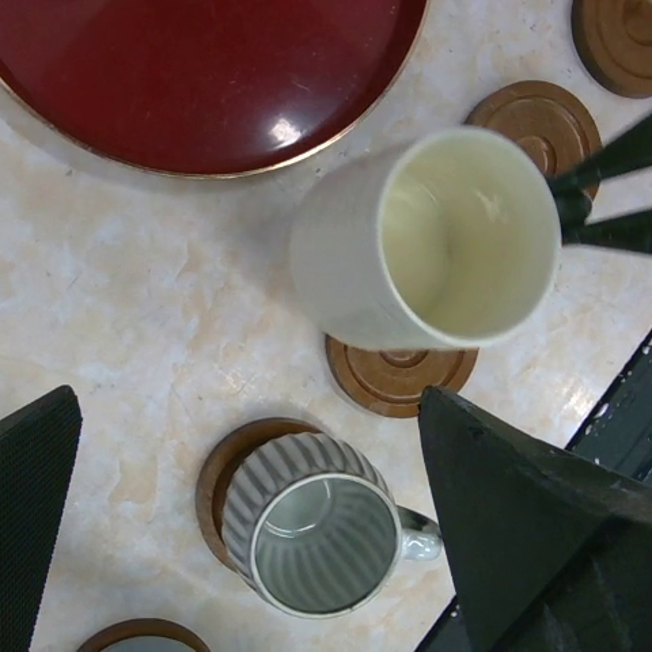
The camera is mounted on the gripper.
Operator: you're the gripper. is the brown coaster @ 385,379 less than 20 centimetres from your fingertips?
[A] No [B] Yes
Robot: [A]
